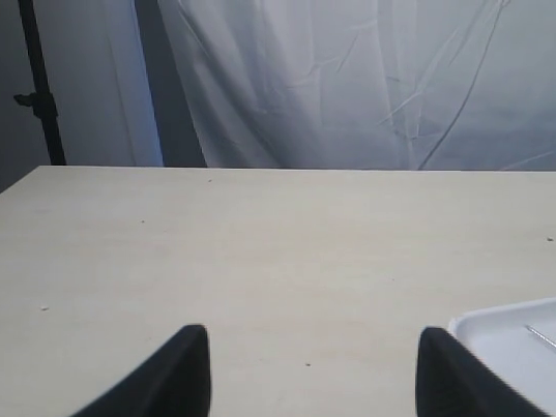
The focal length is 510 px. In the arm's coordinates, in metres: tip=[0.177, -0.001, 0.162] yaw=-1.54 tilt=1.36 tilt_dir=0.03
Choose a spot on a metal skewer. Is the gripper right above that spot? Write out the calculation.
Metal skewer: pixel (526, 326)
Spot straight below the gripper: below the image
Offset right in the image ≈ 0.166 m
Offset up in the image ≈ 0.212 m
Image right, in the arm's axes = (cos(yaw), sin(yaw)) = (cos(-1.54), sin(-1.54)) = (0.031, -1.000)
Image up, in the arm's axes = (-sin(yaw), cos(yaw)) = (1.000, 0.031)
Move = offset right * image right + offset up * image up = 0.166 * (0.031, -1.000) + 0.212 * (1.000, 0.031) = (0.217, -0.159) m
Target = tip + move = (0.177, -0.001) + (0.217, -0.159) = (0.394, -0.160) m
Distance to move = sqrt(0.217^2 + (-0.159)^2) = 0.269 m
Lined up (within 0.02 m)? 0.269 >= 0.02, so no
